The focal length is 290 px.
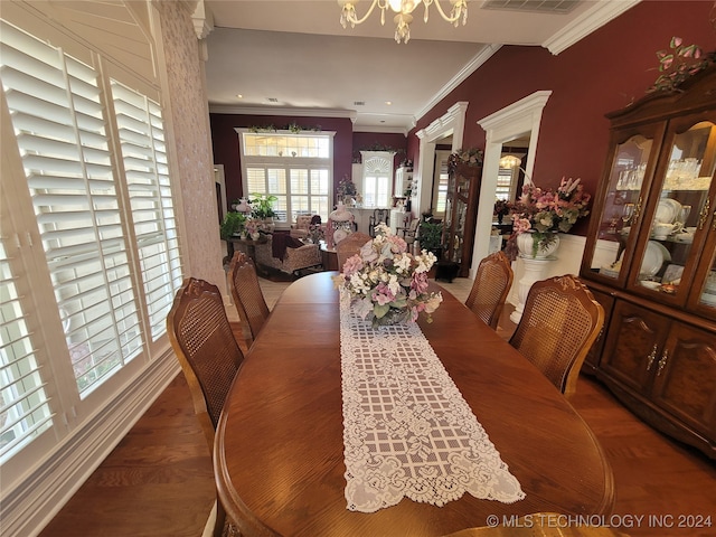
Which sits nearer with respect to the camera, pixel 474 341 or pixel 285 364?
pixel 285 364

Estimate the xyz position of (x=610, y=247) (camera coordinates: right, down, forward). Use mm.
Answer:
(1800, -148, 2082)

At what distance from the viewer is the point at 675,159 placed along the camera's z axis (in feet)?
5.41

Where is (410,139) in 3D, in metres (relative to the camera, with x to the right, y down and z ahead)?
(1.45, -3.60, 8.12)

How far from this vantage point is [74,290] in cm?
136

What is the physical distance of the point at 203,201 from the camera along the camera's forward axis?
282cm

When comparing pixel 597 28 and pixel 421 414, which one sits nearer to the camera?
pixel 421 414

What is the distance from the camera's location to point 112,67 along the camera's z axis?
5.23 feet

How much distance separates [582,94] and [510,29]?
84 centimetres

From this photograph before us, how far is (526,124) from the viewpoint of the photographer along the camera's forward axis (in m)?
3.22

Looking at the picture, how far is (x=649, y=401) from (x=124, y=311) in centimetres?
309

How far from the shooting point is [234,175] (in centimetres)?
740

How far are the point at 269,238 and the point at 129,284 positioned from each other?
308 centimetres

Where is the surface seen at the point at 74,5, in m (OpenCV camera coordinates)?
(-1.32, -1.23, 1.36)

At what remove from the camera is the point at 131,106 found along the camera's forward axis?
1734mm

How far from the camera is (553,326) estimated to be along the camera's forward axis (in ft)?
4.03

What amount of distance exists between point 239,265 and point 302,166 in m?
6.62

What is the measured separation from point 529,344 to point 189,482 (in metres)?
1.72

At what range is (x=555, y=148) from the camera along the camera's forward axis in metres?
2.83

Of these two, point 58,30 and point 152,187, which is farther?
point 152,187

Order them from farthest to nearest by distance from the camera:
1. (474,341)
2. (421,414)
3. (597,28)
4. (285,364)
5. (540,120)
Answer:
1. (540,120)
2. (597,28)
3. (474,341)
4. (285,364)
5. (421,414)

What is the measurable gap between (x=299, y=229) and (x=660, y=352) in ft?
20.4

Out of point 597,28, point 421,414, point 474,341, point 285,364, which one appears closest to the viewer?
point 421,414
